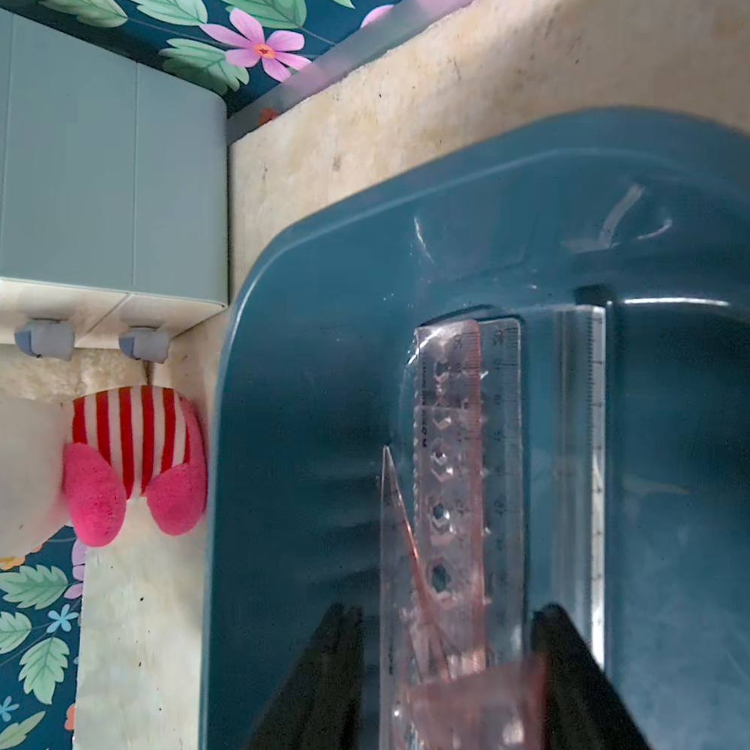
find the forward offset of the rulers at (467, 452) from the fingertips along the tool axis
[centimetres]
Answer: 7.0 cm.
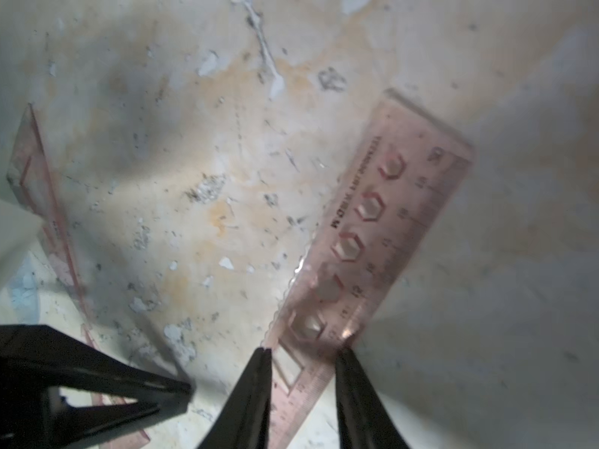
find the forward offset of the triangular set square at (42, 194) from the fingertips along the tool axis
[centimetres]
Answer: 8.8 cm.
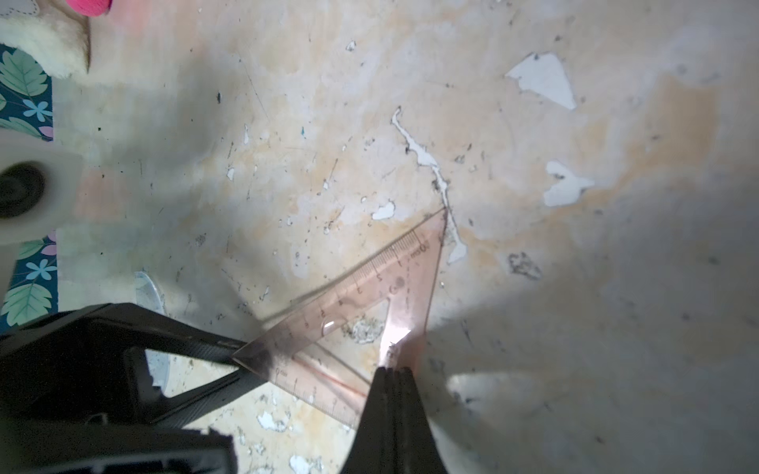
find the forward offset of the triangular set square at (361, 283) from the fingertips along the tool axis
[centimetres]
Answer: 2.2 cm.
